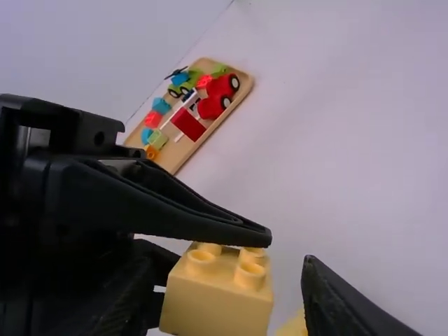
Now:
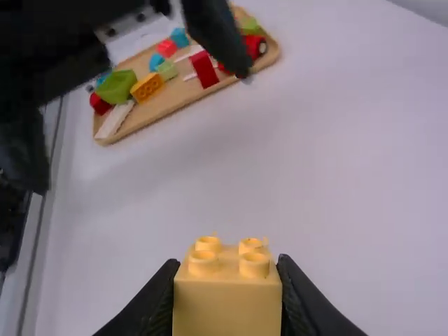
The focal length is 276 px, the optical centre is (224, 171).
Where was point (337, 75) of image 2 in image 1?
[312, 78]
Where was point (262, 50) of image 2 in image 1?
[235, 85]
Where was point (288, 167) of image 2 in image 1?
[298, 186]
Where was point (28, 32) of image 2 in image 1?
out of view
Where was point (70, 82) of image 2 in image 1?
moved
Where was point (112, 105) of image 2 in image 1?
hidden
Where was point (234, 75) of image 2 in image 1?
[217, 118]
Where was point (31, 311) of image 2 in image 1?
out of view
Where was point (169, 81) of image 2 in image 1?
[162, 148]
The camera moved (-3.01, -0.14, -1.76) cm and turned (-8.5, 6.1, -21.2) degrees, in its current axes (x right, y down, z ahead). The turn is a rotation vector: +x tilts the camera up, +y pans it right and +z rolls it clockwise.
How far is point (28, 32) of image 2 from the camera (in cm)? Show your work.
In image 1: out of view, so can't triangulate
Depth ≈ 13.7 cm
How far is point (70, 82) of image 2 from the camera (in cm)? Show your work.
In image 1: it moved, so can't triangulate
Depth ≈ 15.8 cm
